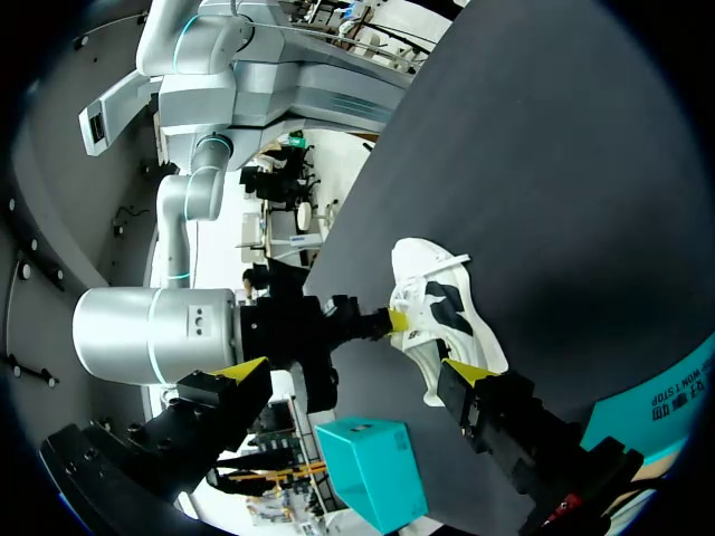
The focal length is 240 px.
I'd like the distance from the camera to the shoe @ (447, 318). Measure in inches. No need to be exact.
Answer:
Approx. 11 in.
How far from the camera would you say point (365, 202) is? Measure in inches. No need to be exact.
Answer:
Approx. 24 in.
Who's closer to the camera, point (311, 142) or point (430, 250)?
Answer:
Point (430, 250).
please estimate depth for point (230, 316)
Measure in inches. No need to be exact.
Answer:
Approx. 7 in.
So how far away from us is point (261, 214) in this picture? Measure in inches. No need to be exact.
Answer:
Approx. 146 in.
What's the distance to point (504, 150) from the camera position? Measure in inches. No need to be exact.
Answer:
Approx. 10 in.
